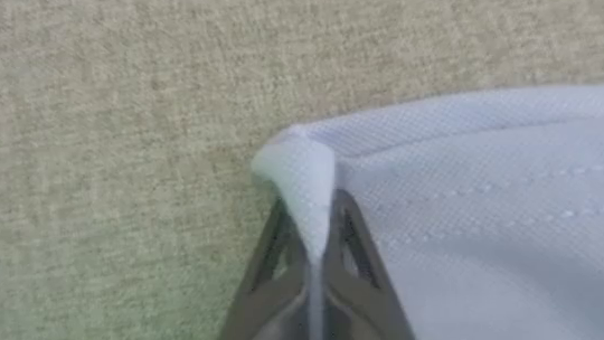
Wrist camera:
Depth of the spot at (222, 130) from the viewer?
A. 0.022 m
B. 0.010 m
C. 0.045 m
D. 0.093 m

D

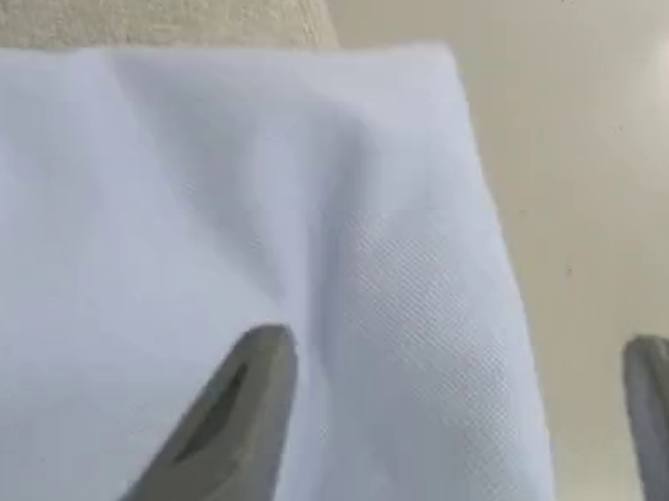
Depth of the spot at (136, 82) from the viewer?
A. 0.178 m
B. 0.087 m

A

